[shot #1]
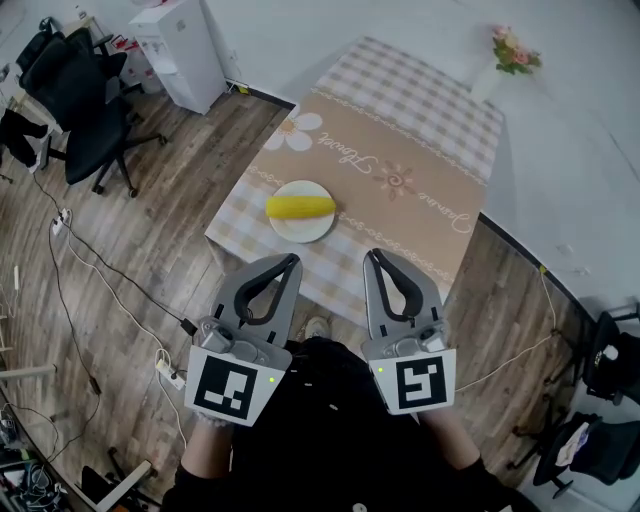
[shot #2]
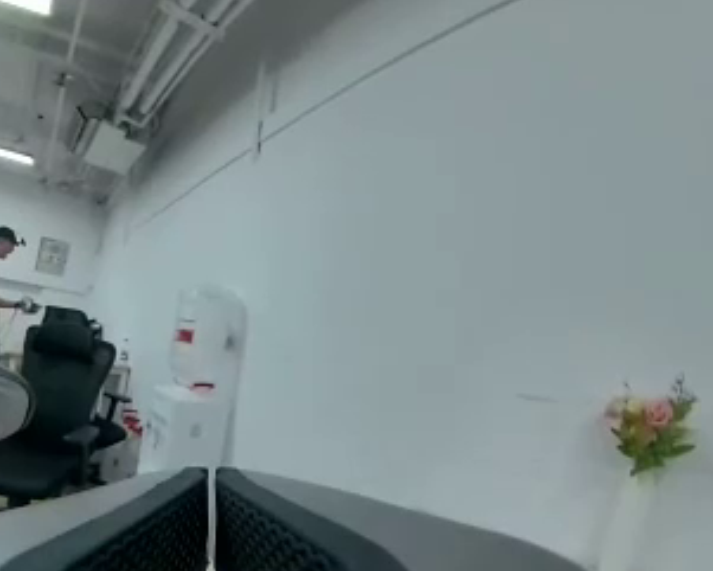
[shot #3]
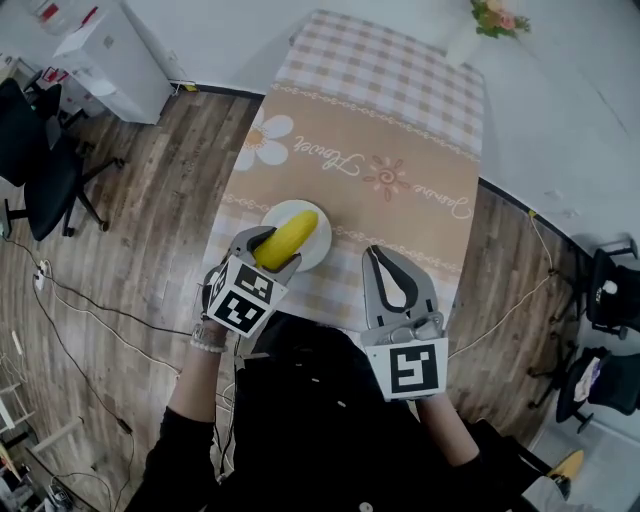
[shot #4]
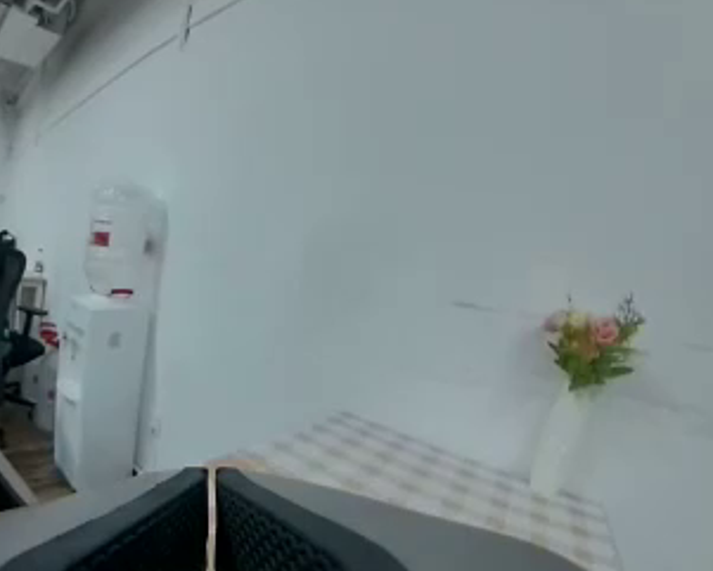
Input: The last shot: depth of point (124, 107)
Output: Roughly 5.3 ft.
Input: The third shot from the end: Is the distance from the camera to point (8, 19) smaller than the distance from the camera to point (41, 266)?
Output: Yes.
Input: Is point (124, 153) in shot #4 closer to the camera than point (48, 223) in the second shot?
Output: Yes.
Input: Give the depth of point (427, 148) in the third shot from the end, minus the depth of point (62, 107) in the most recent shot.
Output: -3.6 ft.
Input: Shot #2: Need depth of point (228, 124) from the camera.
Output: Roughly 7.1 ft.
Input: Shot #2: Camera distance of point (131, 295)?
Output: Roughly 9.6 ft.
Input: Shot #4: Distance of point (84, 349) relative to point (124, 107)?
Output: Roughly 4.7 ft.
